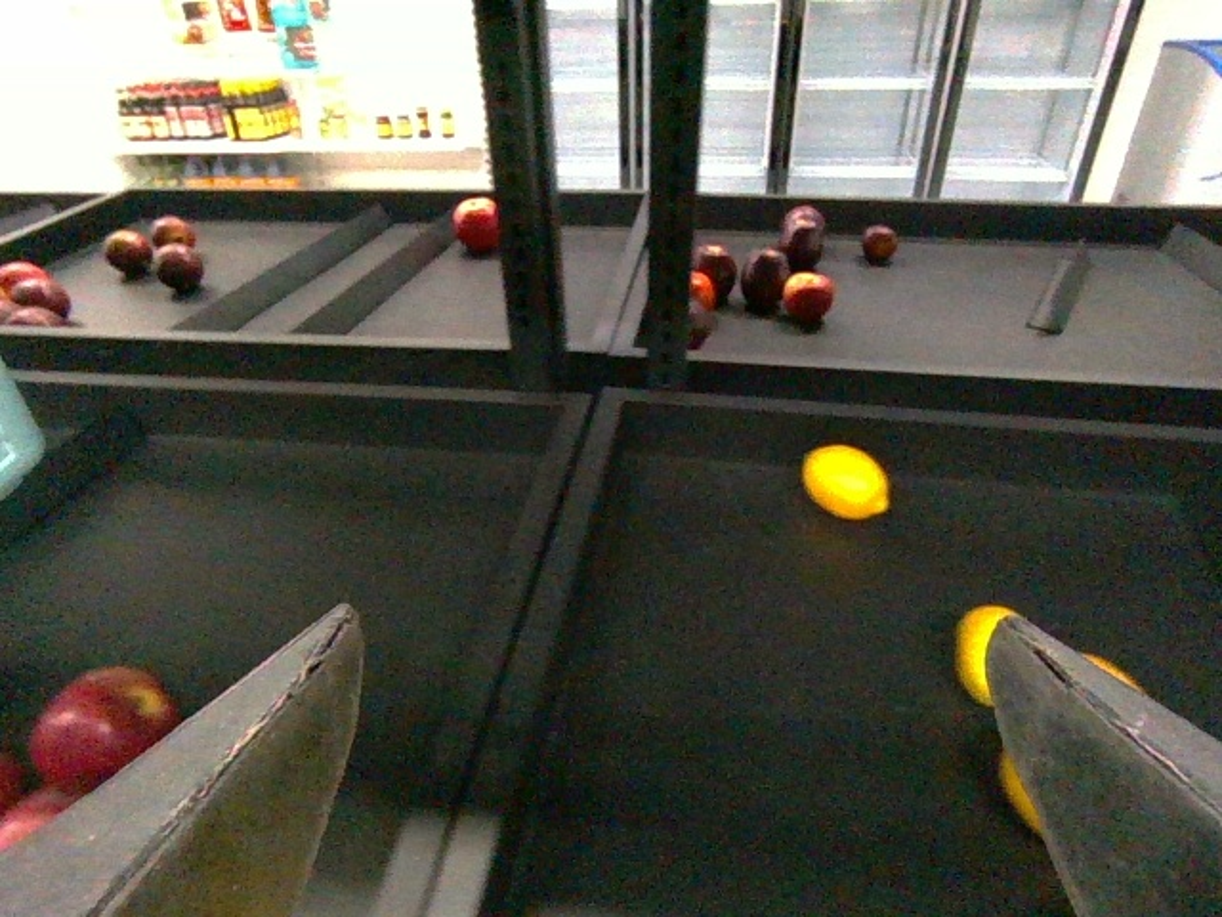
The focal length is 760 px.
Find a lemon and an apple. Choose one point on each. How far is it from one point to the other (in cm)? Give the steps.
Lemon: pixel (842, 476), depth ≈ 75.4 cm
Apple: pixel (808, 297), depth ≈ 110.9 cm
Gap across the image ≈ 26.5 cm
Depth gap = 110.9 − 75.4 = 35.5 cm
Distance = √(gap across the image² + depth gap²) = √(26.5² + 35.5²) = 44.3 cm
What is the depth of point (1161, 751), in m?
0.073
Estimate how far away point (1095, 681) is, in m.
0.084
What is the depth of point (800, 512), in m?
0.769
